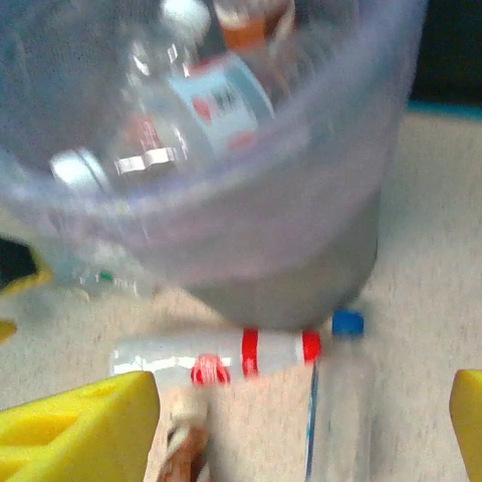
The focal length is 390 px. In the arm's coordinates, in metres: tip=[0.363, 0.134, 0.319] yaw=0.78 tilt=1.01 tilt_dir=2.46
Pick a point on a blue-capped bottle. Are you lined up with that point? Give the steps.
Blue-capped bottle: pixel (341, 402)
Spot straight below the gripper: (361, 457)
Error right in the image ~ -0.014 m
Error up in the image ~ 0.047 m
Image right, in the arm's axes = (cos(yaw), sin(yaw)) = (cos(0.78), sin(0.78)) = (0.711, 0.703)
Image up, in the arm's axes = (-sin(yaw), cos(yaw)) = (-0.703, 0.711)
Move = error right * image right + error up * image up = -0.014 * (0.711, 0.703) + 0.047 * (-0.703, 0.711) = (-0.043, 0.024) m
Target = tip + move = (0.363, 0.134) + (-0.043, 0.024) = (0.320, 0.158) m
Length of the move = sqrt((-0.043)**2 + 0.024**2) = 0.049 m
Lined up (within 0.02 m)? 0.049 >= 0.02, so no
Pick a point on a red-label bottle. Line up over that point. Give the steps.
Red-label bottle: pixel (226, 356)
Spot straight below the gripper: (361, 457)
Error right in the image ~ -0.116 m
Error up in the image ~ 0.084 m
Image right, in the arm's axes = (cos(yaw), sin(yaw)) = (cos(0.78), sin(0.78)) = (0.711, 0.703)
Image up, in the arm's axes = (-sin(yaw), cos(yaw)) = (-0.703, 0.711)
Move = error right * image right + error up * image up = -0.116 * (0.711, 0.703) + 0.084 * (-0.703, 0.711) = (-0.142, -0.022) m
Target = tip + move = (0.363, 0.134) + (-0.142, -0.022) = (0.221, 0.112) m
Length of the move = sqrt((-0.142)**2 + (-0.022)**2) = 0.144 m
Already lined up (within 0.02 m)? 0.144 >= 0.02, so no
